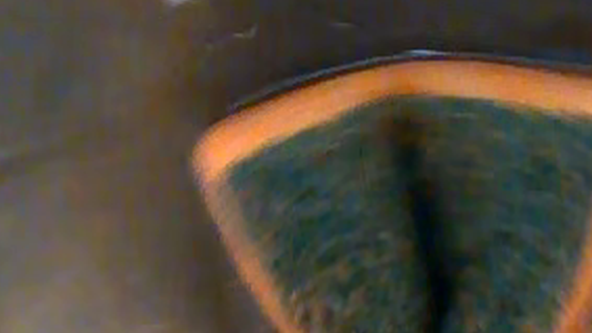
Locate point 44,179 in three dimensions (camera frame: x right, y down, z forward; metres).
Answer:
(-0.037, 0.002, 0.112)

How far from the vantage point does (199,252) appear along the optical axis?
0.353 feet

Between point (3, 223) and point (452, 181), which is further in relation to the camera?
point (3, 223)

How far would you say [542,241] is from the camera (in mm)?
86

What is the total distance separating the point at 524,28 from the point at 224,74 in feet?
0.143

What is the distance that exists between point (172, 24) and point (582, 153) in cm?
6.1

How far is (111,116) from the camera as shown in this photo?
0.354ft

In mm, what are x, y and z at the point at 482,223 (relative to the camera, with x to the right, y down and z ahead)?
(25, 8, 87)

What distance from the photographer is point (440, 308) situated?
0.283 ft

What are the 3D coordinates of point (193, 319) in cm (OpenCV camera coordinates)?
(-1.5, 2.3, 10.9)

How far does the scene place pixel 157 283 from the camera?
11.0cm

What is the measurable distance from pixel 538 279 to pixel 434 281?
0.046 feet

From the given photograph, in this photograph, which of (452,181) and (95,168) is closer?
(452,181)

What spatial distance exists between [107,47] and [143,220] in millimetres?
26

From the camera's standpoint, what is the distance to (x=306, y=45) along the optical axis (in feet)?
0.326

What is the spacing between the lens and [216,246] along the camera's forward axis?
10.7 centimetres

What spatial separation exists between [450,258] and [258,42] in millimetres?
41

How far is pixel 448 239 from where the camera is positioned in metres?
0.088

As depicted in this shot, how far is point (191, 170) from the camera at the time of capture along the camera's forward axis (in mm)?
106

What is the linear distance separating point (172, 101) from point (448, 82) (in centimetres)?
4.1
